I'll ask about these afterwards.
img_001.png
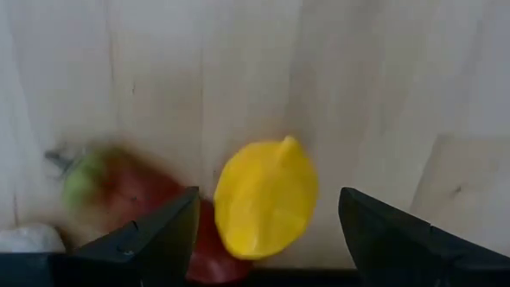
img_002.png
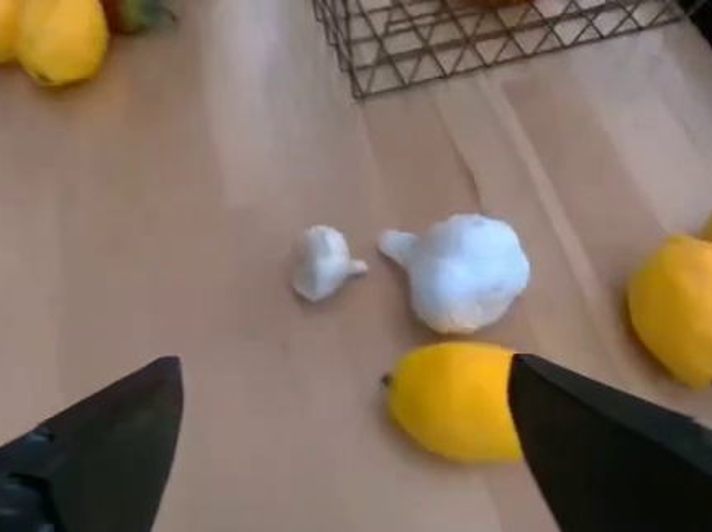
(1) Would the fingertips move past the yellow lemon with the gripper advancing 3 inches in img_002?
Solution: No
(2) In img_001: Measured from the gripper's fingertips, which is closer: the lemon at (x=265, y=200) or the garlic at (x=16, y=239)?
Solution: The lemon
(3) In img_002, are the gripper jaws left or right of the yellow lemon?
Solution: Left
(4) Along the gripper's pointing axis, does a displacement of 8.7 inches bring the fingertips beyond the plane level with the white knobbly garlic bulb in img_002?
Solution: Yes
